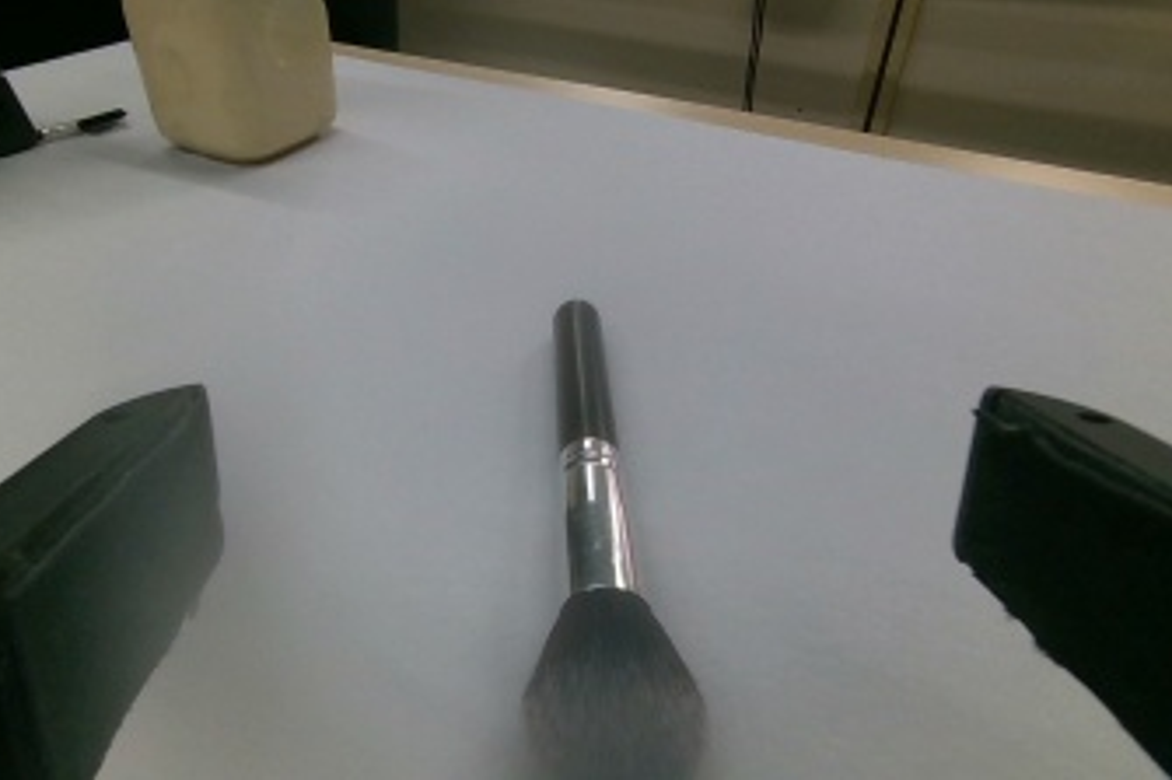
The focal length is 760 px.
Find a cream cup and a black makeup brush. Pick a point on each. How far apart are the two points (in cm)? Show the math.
Cream cup: pixel (229, 40), depth ≈ 36.4 cm
Black makeup brush: pixel (592, 498), depth ≈ 18.9 cm
Gap in the image plane ≈ 24.5 cm
Depth gap = 36.4 − 18.9 = 17.5 cm
Straight-line distance = √(gap in the image plane² + depth gap²) = √(24.5² + 17.5²) = 30.1 cm
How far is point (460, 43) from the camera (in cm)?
171.1
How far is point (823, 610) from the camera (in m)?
0.18
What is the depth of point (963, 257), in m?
0.32
